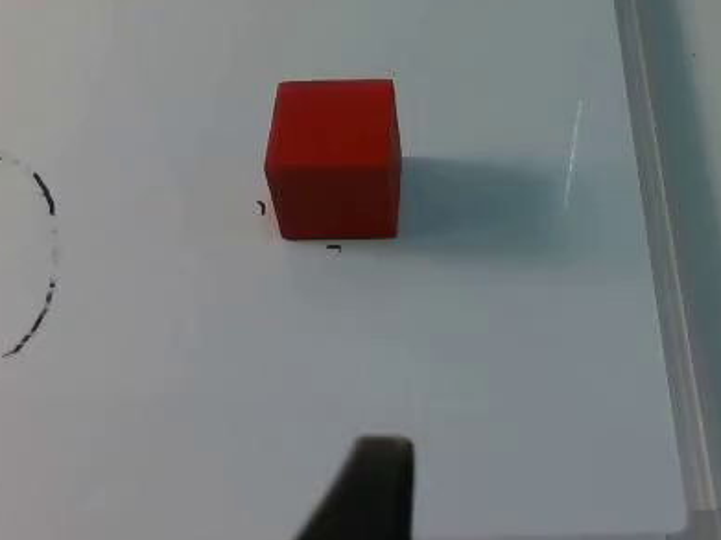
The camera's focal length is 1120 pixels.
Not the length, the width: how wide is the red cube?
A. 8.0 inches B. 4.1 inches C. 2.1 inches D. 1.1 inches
C
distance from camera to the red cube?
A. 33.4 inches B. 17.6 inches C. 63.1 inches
B
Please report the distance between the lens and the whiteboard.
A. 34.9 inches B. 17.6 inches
B
